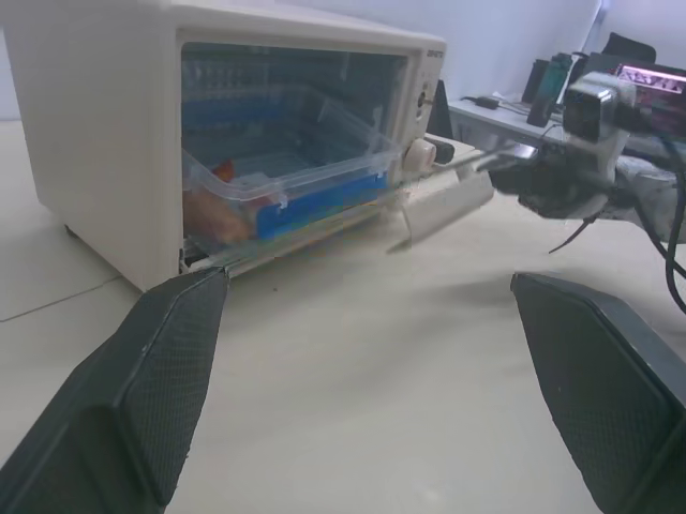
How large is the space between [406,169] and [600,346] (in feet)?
1.211

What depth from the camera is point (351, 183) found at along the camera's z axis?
34.6 centimetres

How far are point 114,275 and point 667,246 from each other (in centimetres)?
44.5

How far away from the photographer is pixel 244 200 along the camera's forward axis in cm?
25.4

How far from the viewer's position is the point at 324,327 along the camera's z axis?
290 mm

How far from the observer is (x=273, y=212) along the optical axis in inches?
10.89

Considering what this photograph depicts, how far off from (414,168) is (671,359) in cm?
37.4

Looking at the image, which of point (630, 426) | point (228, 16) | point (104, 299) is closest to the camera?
point (630, 426)

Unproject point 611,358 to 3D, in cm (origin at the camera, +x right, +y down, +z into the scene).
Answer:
(4.3, 1.6, 6.7)

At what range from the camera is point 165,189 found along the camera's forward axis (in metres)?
0.224

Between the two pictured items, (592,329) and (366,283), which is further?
(366,283)

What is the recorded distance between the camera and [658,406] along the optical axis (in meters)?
0.059

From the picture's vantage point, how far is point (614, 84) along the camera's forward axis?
30.4cm

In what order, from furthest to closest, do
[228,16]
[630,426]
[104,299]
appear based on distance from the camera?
[104,299]
[228,16]
[630,426]

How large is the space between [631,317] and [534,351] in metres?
0.024

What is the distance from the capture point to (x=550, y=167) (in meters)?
0.339

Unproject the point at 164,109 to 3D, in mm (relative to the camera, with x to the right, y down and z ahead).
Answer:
(-86, -72, 202)

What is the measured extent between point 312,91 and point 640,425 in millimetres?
424

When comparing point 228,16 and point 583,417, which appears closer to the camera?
point 583,417

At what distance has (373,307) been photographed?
1.045 ft

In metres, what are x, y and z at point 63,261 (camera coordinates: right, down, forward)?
(-0.205, 0.002, 0.306)

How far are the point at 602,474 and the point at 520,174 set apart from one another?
12.63 inches

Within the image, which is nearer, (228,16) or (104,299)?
(228,16)
